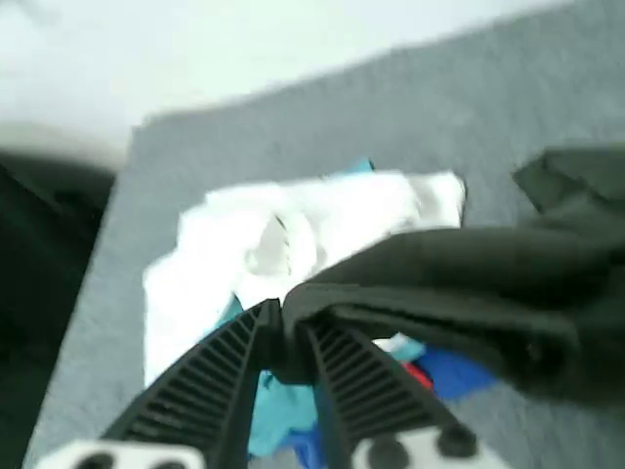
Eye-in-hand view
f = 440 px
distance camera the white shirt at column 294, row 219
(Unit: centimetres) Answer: It's roughly 31.6 centimetres from the lens.
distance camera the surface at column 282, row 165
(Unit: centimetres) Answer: It's roughly 48.5 centimetres from the lens.
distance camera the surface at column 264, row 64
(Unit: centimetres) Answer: It's roughly 53.0 centimetres from the lens.
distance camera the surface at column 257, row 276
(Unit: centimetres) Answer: It's roughly 29.5 centimetres from the lens.
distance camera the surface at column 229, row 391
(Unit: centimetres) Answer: It's roughly 9.4 centimetres from the lens.
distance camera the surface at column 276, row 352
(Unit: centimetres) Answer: It's roughly 12.2 centimetres from the lens.
